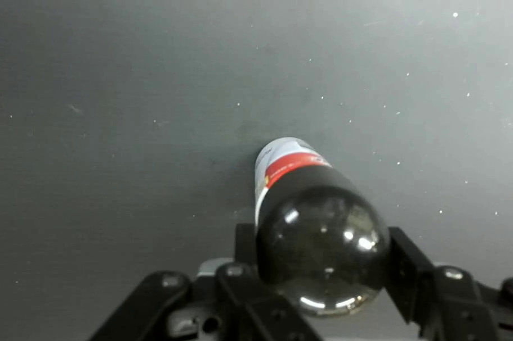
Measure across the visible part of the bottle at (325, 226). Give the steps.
Actual size: about 4.9 cm
Endpoints: (256, 226), (386, 226)
Size in pixels = 386 - 256 = 130 px
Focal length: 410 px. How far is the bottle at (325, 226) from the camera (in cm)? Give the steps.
Distance = focal length * actual size / size in pixels = 410 * 4.9 / 130 = 15.5 cm
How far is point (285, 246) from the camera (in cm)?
14.9
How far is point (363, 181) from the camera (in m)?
0.34
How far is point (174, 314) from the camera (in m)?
0.11
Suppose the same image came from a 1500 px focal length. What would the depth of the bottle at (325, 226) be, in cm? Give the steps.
Distance = focal length * actual size / size in pixels = 1500 * 4.9 / 130 = 56.5 cm
